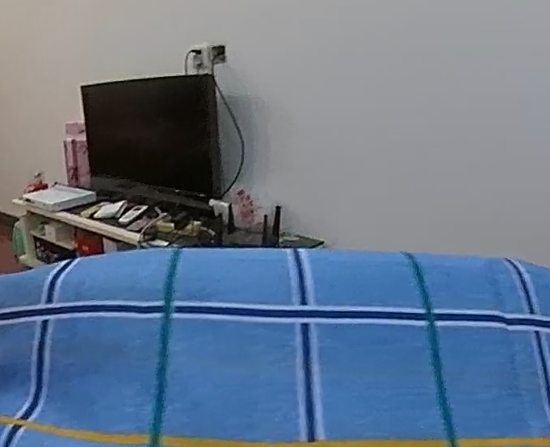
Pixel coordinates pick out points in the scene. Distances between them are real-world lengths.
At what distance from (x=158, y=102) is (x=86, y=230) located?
61.8 centimetres

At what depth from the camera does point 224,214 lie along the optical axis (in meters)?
1.62

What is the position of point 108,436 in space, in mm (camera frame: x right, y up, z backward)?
(-83, -108, -224)

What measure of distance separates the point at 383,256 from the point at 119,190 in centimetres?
187.7

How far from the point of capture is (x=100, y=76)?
2214 mm

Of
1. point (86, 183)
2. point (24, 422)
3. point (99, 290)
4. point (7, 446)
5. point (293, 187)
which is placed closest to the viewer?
point (7, 446)

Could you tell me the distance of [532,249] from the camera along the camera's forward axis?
122.9cm

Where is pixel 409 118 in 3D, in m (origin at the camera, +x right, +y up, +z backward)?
(0.396, 0.315, -1.392)

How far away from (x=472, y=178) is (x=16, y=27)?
2.72m

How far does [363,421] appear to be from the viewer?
0.24m

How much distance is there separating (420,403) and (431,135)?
1220 millimetres

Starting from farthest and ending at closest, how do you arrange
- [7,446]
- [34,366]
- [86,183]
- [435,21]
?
1. [86,183]
2. [435,21]
3. [34,366]
4. [7,446]

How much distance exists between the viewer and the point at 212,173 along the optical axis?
1.72 meters

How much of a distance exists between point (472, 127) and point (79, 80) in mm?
1893

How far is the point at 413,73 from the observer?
4.427ft

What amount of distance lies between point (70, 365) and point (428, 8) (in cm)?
136.3

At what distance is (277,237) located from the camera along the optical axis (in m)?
1.56

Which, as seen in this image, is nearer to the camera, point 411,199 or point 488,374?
point 488,374

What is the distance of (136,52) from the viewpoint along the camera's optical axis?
6.675ft

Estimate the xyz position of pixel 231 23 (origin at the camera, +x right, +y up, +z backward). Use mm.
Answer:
(-125, 733, -1700)

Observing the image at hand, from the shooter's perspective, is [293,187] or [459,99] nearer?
[459,99]

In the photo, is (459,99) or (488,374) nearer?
(488,374)

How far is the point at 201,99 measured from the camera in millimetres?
1670
